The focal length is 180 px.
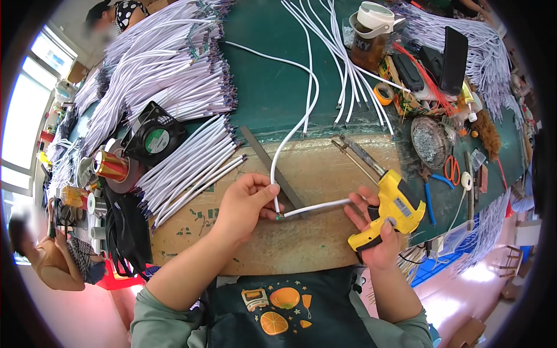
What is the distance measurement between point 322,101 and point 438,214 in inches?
15.92

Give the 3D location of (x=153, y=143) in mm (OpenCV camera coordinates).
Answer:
(-254, -64, 313)

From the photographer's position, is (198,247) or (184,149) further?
(184,149)

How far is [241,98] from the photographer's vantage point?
0.393 metres

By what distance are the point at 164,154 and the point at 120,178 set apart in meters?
0.139

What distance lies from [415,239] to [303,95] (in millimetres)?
423

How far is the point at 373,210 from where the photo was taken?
0.774 feet

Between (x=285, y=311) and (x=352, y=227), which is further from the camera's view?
(x=352, y=227)

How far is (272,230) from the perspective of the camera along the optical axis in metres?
0.326

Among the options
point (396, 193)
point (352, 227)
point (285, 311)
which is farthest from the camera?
point (352, 227)

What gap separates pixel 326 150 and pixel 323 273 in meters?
0.248

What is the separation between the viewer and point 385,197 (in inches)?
8.23

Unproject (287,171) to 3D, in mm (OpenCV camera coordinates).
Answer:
(25, -6, 342)

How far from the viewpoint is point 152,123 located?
0.315 metres

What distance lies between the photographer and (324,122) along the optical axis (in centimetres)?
35.8

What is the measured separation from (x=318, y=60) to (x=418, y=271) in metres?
1.243

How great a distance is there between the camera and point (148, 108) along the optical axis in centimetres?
28.4

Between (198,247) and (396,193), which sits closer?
(396,193)

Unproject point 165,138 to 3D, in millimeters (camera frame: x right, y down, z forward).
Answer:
(-237, -77, 335)

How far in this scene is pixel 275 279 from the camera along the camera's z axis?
29.0 centimetres

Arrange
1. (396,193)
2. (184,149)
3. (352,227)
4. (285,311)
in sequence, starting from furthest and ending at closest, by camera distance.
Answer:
(184,149)
(352,227)
(285,311)
(396,193)

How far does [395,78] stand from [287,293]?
0.505 metres

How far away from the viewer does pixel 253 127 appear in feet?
1.215
